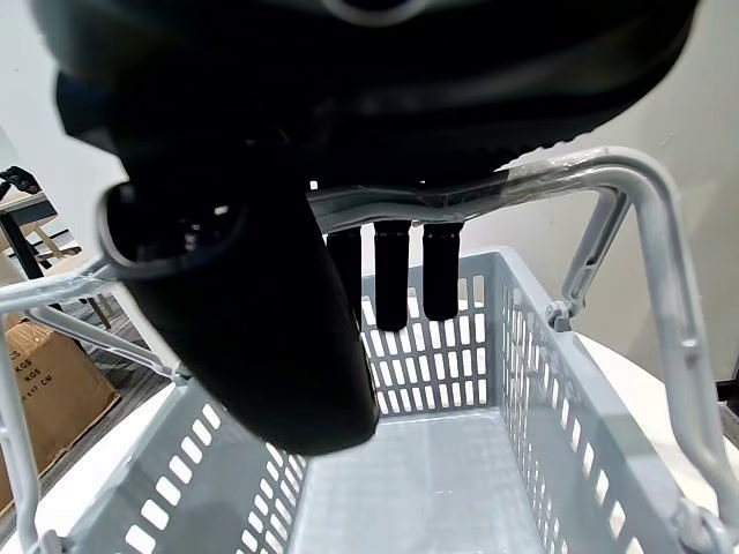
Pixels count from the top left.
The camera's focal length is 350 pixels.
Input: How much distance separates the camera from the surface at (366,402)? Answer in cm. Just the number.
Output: 7.8
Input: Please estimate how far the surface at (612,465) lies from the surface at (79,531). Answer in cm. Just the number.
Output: 23.5
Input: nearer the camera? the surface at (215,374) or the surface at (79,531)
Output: surface at (215,374)
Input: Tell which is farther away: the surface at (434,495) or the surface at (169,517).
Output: surface at (434,495)
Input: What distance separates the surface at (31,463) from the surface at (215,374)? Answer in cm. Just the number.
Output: 16.0
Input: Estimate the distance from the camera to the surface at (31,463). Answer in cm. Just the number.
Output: 14.8
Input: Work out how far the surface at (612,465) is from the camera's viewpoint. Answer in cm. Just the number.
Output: 12.9
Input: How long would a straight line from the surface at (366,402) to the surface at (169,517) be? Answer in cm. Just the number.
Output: 20.4
